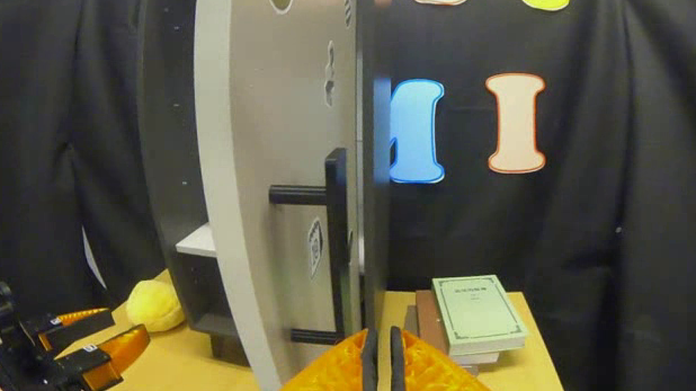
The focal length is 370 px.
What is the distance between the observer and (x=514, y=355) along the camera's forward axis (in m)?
0.66

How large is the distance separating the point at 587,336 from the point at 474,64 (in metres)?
1.00

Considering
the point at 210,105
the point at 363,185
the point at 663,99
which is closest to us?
the point at 210,105

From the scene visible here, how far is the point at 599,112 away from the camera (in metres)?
0.79

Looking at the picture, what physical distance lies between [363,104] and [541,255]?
2.787ft

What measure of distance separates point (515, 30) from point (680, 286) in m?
0.90

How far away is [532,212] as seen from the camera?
0.94 metres

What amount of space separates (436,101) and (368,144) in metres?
0.55

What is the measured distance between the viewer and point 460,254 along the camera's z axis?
1.01 metres

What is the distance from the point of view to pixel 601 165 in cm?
81.4

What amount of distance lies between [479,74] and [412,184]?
390 mm

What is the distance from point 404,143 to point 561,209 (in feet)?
1.66

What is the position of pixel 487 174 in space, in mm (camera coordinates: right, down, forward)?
(383, -66, 940)

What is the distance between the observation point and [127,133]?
0.79m

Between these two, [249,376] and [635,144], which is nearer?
[249,376]

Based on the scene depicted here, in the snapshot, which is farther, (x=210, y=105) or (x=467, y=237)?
(x=467, y=237)

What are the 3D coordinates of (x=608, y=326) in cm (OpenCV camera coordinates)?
(74.4, 44.6, 78.0)

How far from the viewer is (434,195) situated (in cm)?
97.3

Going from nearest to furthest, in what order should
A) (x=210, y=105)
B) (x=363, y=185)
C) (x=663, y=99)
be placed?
(x=210, y=105) → (x=363, y=185) → (x=663, y=99)

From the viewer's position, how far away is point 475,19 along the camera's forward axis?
84.0cm

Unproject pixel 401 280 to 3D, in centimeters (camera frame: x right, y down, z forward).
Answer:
(15.8, 29.1, 105.2)

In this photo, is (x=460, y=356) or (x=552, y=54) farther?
(x=552, y=54)

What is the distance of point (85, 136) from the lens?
76.2 centimetres
